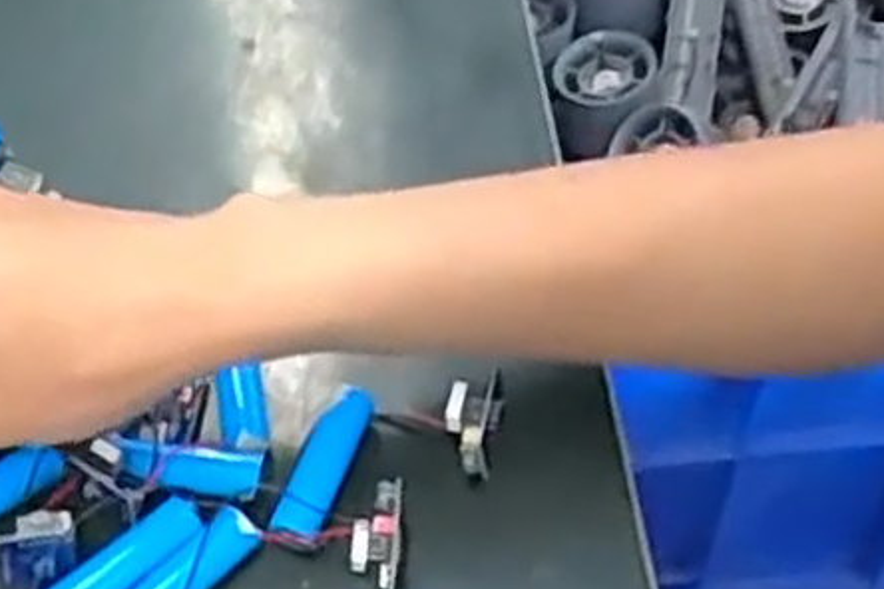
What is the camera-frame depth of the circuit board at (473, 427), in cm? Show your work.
Edges: (495, 370), (468, 482)
Actual size across the line of sight ≈ 3.4 cm
Apparent size = √((495 − 468)² + (482 − 370)²) = 115 px
Focal length ≈ 1430 px
Distance = focal length × actual size ÷ apparent size = 1430 × 3.4 ÷ 115 = 42.3 cm
